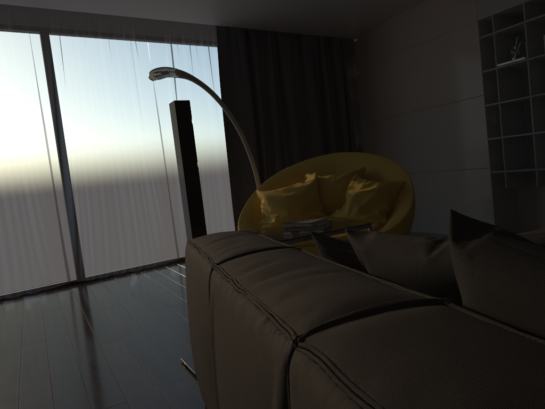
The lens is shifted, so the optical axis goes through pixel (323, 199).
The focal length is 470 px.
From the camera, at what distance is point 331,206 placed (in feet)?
13.2

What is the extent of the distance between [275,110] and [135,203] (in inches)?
74.9

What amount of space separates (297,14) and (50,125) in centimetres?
268

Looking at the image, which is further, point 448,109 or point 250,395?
point 448,109

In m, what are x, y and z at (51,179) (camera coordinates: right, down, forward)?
(-2.60, -0.20, 4.47)

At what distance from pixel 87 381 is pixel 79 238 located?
2.72m

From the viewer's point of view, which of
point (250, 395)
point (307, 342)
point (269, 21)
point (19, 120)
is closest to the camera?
point (307, 342)

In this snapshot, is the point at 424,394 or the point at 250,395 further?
the point at 250,395

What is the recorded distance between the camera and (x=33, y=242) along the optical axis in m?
4.40

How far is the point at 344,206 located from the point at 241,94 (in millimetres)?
2237

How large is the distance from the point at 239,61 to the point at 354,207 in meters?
2.58

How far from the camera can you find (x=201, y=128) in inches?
213

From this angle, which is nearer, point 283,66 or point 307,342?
point 307,342

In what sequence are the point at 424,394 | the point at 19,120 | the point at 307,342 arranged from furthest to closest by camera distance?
the point at 19,120 > the point at 307,342 > the point at 424,394

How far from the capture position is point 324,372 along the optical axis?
1.84ft

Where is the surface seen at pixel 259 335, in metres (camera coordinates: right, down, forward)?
(-0.11, 0.23, 0.79)

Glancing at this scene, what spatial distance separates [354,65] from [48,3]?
3635mm

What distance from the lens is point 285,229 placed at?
253 centimetres

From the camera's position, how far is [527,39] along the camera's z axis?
4.04 meters

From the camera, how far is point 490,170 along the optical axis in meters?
4.53

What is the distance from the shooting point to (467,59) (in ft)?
15.1

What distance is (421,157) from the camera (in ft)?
17.4

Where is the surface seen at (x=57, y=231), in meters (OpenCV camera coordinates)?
(-2.56, 0.30, 4.50)
